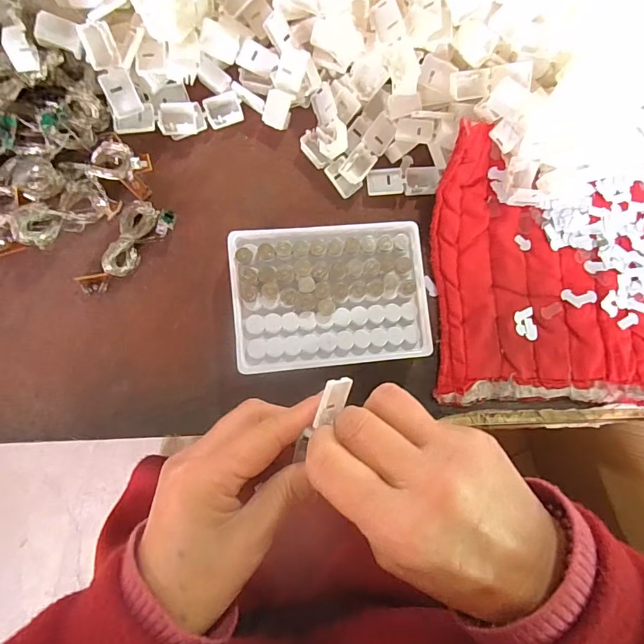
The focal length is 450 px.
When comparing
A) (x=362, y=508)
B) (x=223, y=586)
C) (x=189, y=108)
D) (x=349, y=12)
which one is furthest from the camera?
(x=189, y=108)

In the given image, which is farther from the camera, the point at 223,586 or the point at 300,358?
the point at 300,358

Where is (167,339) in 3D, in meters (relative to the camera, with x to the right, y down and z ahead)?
(-0.108, 0.012, 0.318)

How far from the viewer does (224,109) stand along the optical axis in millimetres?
336

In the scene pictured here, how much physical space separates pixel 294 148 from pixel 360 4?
104mm

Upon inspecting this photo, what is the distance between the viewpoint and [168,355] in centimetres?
31.7

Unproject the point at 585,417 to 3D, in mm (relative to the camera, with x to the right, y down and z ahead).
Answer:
(204, 74, 337)

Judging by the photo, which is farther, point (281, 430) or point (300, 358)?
point (300, 358)

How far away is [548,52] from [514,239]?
5.23 inches

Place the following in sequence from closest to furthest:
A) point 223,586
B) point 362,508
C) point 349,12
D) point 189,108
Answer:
1. point 362,508
2. point 223,586
3. point 349,12
4. point 189,108

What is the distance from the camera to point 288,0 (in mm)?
310

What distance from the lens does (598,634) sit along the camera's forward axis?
0.582 feet

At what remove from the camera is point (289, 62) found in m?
0.320

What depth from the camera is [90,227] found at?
0.324 meters

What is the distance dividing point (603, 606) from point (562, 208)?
0.275 m

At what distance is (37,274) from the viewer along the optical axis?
32.1 centimetres

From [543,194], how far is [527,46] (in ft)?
0.341

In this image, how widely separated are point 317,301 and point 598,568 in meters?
0.200

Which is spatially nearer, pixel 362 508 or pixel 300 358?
pixel 362 508

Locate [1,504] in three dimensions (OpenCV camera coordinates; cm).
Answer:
(-68.3, 38.9, 98.6)

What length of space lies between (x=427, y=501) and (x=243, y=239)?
0.203m

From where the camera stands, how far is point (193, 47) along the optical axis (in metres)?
0.305

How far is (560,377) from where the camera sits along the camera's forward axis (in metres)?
0.333
